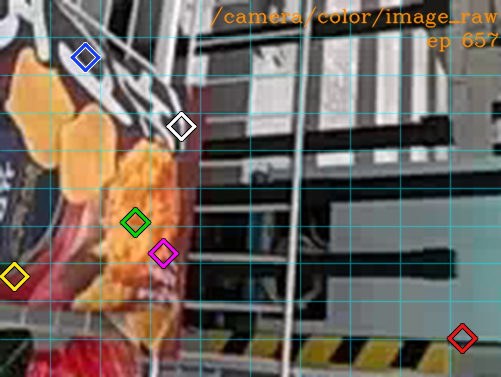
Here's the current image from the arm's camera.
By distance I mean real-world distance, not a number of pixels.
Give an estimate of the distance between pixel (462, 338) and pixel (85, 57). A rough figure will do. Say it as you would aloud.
One thousand eight hundred fifty-one millimetres
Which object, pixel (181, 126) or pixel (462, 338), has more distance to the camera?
Pixel (462, 338)
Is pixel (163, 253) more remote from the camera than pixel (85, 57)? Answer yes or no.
Yes
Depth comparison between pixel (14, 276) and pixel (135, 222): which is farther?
Pixel (135, 222)
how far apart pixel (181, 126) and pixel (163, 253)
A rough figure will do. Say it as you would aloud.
Sixty-nine millimetres
